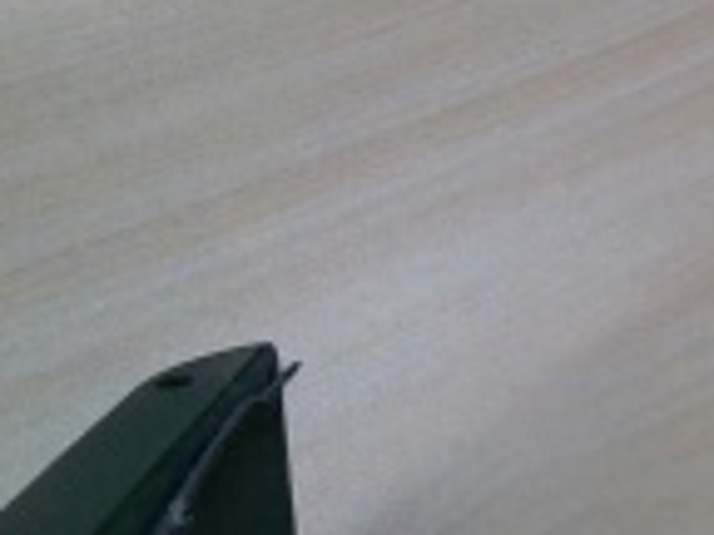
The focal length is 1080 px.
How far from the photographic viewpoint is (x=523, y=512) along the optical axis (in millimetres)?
138

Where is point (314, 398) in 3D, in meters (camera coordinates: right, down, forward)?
(-0.005, 0.017, 0.143)

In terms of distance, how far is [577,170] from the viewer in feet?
0.552

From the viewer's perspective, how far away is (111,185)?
156 mm

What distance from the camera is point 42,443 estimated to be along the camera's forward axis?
0.136 m

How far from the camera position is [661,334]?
154 millimetres

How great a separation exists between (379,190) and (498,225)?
0.059 feet

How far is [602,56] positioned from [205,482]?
0.406ft

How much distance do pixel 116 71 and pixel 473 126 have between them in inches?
2.05

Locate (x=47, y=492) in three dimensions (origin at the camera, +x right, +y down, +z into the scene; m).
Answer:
(-0.020, 0.015, 0.076)

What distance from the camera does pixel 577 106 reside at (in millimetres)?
175

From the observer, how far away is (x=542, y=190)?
16.5 cm

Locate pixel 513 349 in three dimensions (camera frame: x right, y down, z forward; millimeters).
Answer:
(22, 12, 150)

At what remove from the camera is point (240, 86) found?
16.7cm

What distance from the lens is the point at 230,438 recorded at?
8.6 cm
